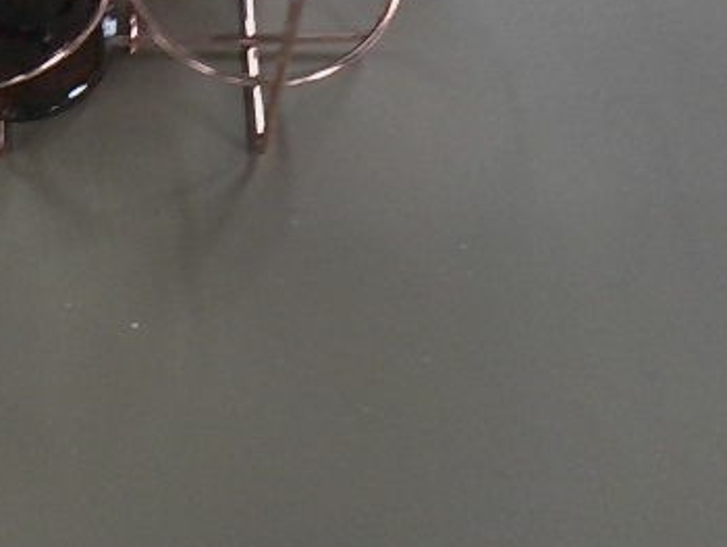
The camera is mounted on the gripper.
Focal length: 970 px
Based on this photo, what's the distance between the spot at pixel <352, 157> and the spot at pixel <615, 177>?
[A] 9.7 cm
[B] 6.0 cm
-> [A]
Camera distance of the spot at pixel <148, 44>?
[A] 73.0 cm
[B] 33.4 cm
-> [B]
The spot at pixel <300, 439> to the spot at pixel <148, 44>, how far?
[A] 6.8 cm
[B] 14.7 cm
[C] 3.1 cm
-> [B]
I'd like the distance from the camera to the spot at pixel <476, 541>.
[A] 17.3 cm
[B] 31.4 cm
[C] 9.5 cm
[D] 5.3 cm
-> [B]
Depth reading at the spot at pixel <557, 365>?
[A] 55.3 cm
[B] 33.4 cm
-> [B]
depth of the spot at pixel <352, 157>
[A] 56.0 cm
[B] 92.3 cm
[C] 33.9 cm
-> [C]
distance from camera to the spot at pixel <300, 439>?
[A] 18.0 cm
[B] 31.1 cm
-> [B]
